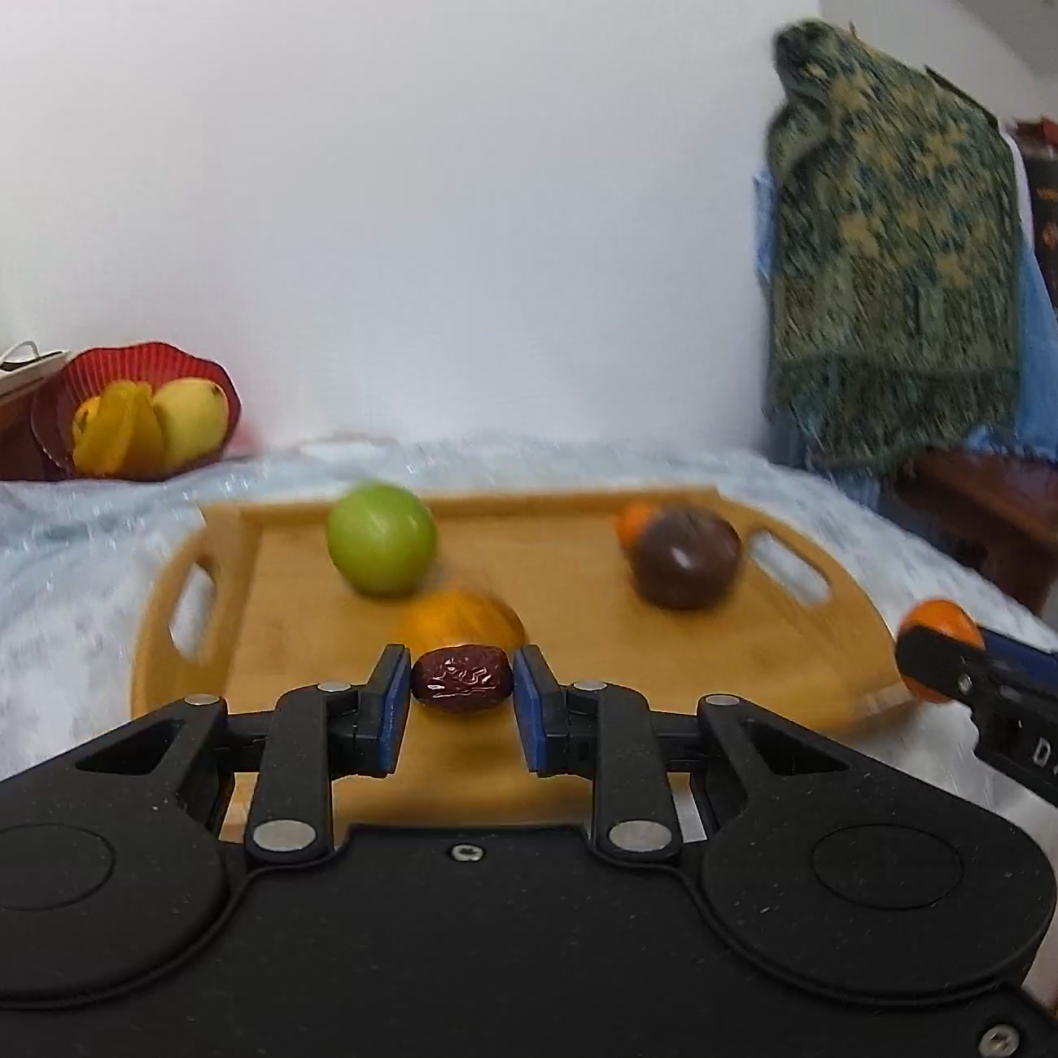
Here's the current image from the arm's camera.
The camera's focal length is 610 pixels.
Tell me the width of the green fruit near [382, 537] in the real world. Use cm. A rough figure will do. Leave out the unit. 6
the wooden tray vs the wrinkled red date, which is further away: wooden tray
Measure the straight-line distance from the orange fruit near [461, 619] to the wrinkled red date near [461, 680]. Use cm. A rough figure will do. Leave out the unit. 10
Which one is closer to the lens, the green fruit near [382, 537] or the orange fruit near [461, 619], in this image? orange fruit
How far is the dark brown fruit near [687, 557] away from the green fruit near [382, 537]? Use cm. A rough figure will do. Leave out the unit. 16
